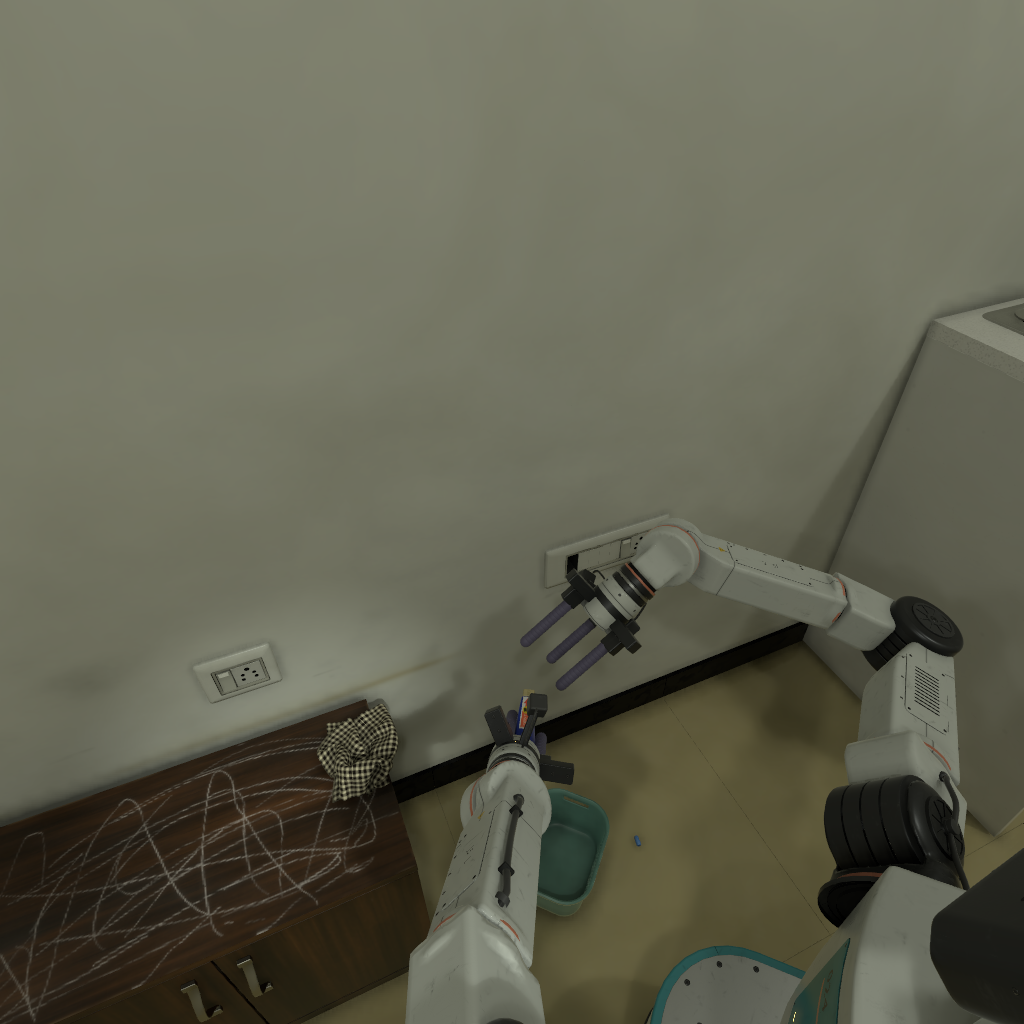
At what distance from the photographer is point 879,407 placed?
4.360 ft

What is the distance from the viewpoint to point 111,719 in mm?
1014

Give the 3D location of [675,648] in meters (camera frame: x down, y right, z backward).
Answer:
(0.322, 0.386, -1.577)

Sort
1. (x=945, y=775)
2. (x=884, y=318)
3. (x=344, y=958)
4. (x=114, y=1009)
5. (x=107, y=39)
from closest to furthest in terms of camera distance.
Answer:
(x=107, y=39)
(x=945, y=775)
(x=114, y=1009)
(x=344, y=958)
(x=884, y=318)

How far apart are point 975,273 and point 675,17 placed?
0.809 m

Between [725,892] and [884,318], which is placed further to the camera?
[725,892]

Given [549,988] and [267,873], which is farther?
[549,988]

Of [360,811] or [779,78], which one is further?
[360,811]

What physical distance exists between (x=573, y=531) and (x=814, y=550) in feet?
2.338

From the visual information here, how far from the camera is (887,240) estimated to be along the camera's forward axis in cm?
106.7

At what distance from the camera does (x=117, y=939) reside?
0.918 m

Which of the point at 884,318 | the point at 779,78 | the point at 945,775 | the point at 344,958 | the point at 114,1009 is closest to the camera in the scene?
the point at 945,775

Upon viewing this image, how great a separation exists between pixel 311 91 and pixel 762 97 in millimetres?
553

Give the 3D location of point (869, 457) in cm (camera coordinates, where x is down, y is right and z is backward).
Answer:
(-11.6, 76.0, -142.2)

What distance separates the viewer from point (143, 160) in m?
0.625

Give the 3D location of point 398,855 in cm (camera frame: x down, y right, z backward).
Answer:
(51.3, -17.0, -99.9)

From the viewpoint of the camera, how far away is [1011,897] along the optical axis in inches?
14.76

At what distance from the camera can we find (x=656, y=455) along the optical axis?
1.151 meters

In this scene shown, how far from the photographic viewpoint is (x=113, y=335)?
2.306 feet

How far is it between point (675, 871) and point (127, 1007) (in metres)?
0.970

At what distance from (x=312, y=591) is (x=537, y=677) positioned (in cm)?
57.9

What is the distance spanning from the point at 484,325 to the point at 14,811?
41.08 inches

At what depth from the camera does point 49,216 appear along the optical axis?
62.2 cm
